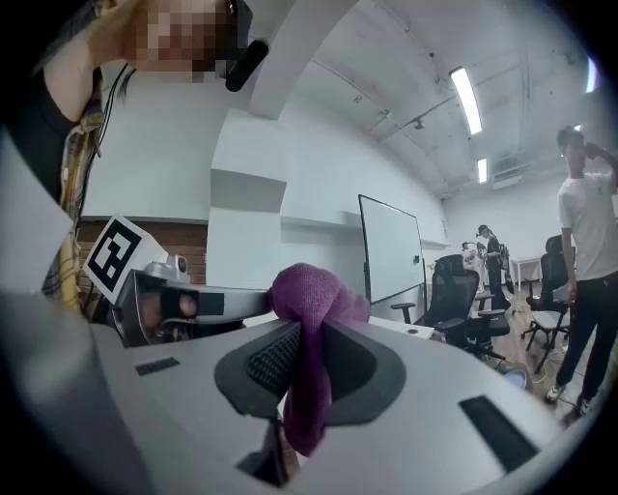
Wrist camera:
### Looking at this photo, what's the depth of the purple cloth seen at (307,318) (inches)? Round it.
roughly 4 inches

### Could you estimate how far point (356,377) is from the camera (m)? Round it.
roughly 0.06 metres

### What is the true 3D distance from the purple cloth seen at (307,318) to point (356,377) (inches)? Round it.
roughly 2 inches

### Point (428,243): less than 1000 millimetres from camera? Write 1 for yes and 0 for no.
0

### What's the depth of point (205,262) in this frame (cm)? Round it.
roughly 75 centimetres

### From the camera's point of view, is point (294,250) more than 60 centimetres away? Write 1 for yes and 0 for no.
1

